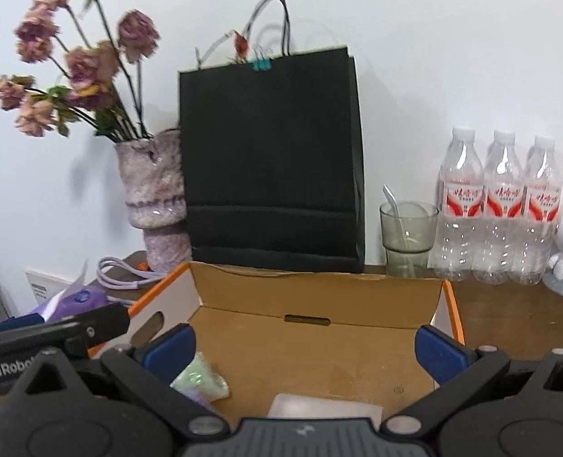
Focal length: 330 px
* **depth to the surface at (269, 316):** 43.1 centimeters
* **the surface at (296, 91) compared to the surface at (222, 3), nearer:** The surface at (296, 91)
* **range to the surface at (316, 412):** 22.1 centimeters
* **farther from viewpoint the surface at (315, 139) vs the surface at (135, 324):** The surface at (315, 139)
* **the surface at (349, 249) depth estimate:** 42.9 centimeters
